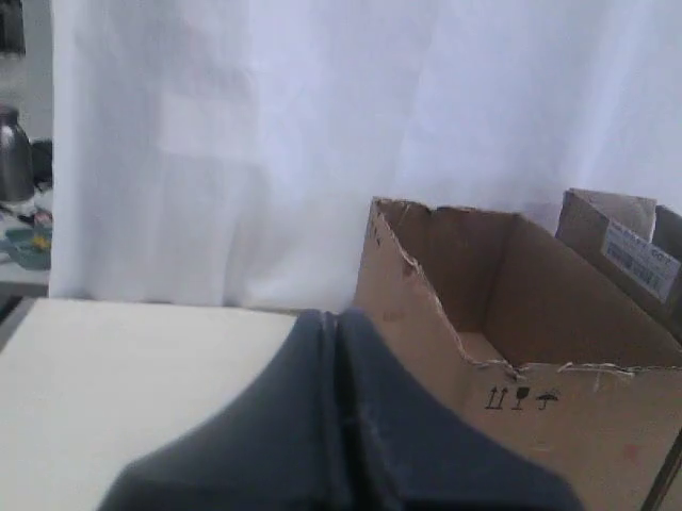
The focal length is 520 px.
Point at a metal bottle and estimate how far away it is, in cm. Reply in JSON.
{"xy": [15, 146], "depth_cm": 100.2}
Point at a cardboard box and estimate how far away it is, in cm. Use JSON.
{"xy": [505, 324], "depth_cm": 74.1}
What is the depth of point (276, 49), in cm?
64.0
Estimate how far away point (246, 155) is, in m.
0.686
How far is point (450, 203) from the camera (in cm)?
76.1
